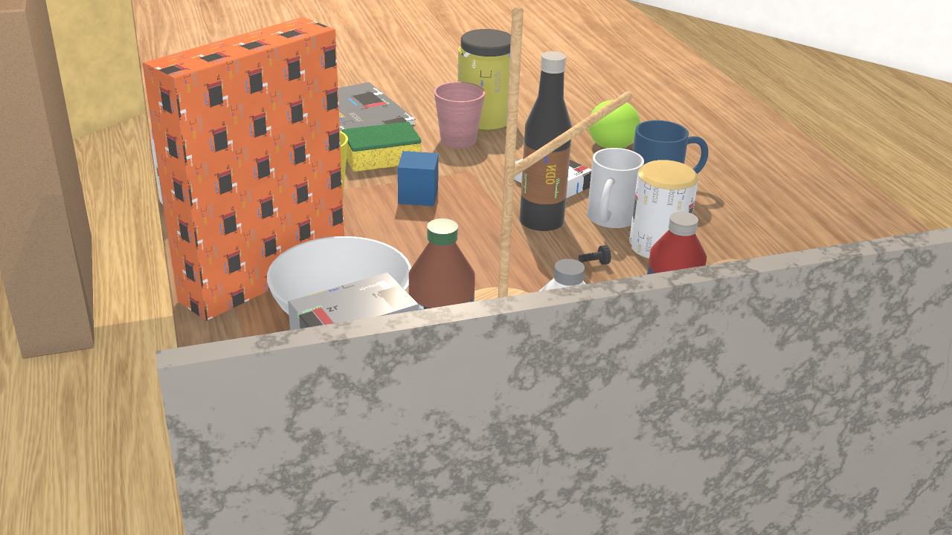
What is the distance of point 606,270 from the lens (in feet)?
4.282

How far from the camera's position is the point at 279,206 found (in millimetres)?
1201

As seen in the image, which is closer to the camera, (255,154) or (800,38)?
(255,154)

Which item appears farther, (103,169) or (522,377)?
(103,169)

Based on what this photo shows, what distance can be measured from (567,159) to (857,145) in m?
2.777

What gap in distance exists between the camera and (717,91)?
5.909 ft

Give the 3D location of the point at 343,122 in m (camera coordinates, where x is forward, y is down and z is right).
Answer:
(1.622, -0.224, -0.205)

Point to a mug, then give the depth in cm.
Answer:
(613, 186), 136.2 cm

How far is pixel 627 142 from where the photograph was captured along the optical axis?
5.135ft

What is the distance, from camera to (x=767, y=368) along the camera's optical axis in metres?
0.862

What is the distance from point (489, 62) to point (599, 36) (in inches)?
20.19

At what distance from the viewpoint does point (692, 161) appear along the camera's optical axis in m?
1.568

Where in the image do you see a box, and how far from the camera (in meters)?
(245, 157), 1.136 meters

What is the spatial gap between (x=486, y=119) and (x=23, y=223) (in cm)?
133.2

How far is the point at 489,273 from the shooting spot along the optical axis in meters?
1.288

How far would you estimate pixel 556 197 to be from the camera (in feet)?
4.458

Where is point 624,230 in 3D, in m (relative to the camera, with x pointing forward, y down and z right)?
(1.389, -0.049, 0.196)

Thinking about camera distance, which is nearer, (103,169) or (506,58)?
(506,58)

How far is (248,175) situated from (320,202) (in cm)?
12.1
